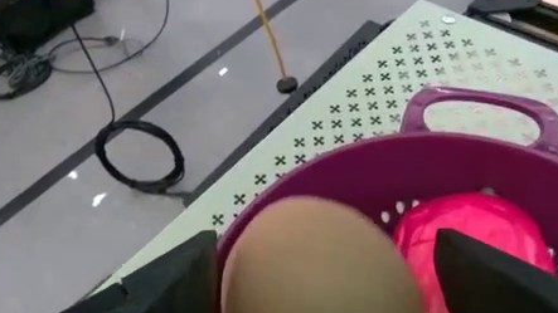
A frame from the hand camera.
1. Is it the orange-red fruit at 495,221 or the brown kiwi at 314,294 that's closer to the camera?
The brown kiwi is the nearer one.
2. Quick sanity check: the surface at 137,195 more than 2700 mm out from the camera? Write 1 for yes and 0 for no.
0
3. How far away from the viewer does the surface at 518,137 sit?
213 mm.
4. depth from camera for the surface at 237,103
1572 mm or so.
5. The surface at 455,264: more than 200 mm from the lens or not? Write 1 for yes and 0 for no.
0
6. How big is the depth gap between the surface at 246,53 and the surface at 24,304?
About 502 mm.
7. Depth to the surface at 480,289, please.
It's roughly 83 mm from the lens.
